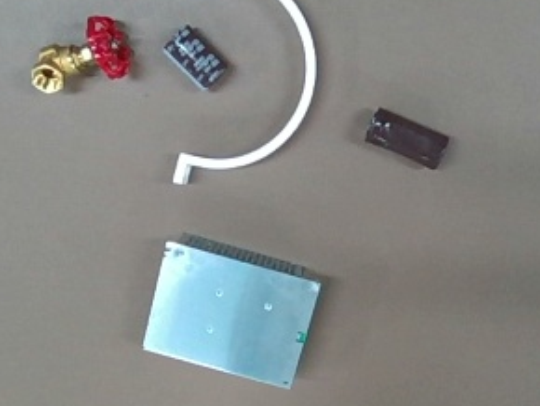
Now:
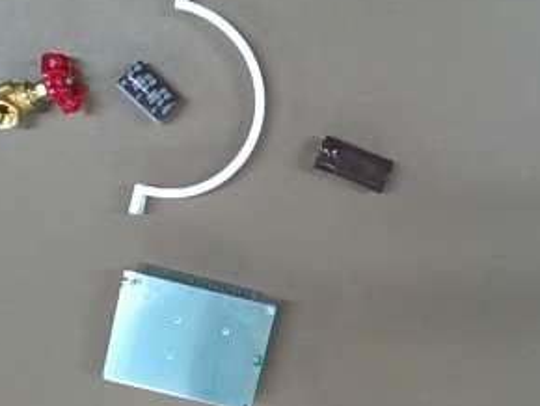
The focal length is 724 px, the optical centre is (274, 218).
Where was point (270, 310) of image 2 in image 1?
[315, 286]
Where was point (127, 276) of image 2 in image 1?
[170, 247]
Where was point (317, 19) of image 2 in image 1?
out of view
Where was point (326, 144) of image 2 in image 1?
[379, 116]
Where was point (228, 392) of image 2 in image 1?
[268, 367]
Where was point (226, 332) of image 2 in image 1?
[268, 307]
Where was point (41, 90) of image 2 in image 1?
[87, 54]
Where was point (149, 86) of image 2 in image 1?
[197, 52]
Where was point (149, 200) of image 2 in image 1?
[194, 170]
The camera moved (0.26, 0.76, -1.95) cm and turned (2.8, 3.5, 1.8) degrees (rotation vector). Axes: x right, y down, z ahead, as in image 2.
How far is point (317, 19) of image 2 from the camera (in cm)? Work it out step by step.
Same point in image 1: out of view, so can't triangulate
Depth ≈ 60.3 cm
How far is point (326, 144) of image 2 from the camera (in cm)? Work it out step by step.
Same point in image 1: (379, 116)
Lens distortion: small
With the camera's turn undone = (379, 116) rotated by (-2.8, -3.5, -1.8) degrees = (331, 150)
Parallax in y = 150 - 144 = 6 px, too small to triangulate
Depth ≈ 60.2 cm
